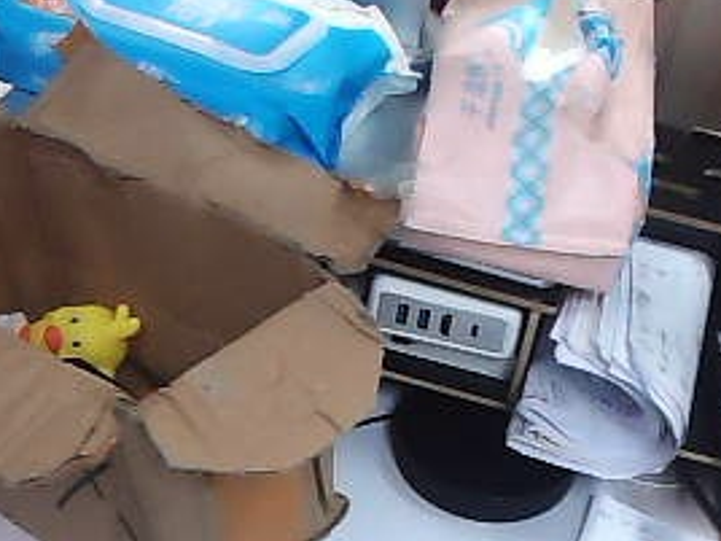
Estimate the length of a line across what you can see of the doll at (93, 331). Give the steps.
Real span ≈ 4.3 cm
Endpoints: (49, 311), (127, 347)
Apparent span = √((127 - 49)² + (347 - 311)²) = 86 px
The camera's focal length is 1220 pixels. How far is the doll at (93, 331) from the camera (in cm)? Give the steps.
Depth = focal length × real span / apparent span = 1220 × 4.3 / 86 = 61.0 cm
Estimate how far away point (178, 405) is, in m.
0.443
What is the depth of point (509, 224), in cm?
55.3
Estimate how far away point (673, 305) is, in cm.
61.1
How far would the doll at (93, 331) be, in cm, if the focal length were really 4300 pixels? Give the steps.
Depth = focal length × real span / apparent span = 4300 × 4.3 / 86 = 215.0 cm
